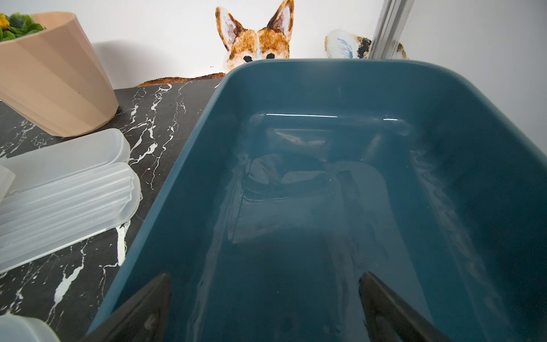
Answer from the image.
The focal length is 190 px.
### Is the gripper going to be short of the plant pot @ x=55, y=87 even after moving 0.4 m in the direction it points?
No.

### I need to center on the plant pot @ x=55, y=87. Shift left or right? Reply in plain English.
The plant pot @ x=55, y=87 lies to the gripper's left.

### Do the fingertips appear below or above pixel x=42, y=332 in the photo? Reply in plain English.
In the photo, the fingertips are above pixel x=42, y=332.

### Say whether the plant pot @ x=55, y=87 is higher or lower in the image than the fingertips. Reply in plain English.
In the image, the plant pot @ x=55, y=87 appears higher than the fingertips.

